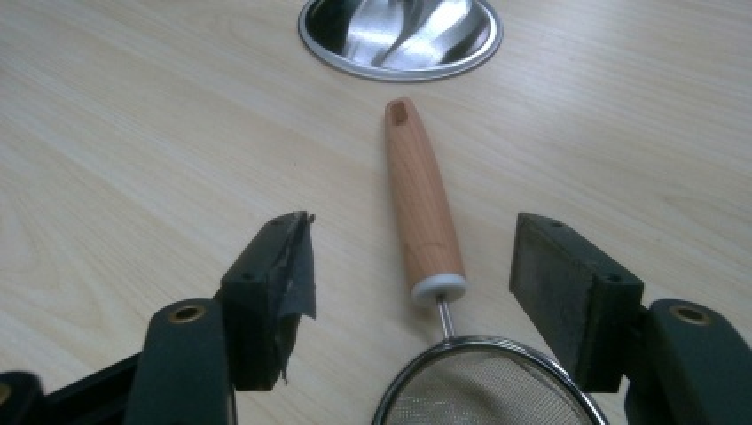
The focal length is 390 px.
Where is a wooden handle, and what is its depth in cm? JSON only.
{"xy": [424, 208], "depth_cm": 15.6}
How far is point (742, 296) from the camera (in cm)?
16.0
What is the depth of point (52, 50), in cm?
25.6
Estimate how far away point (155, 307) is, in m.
0.16
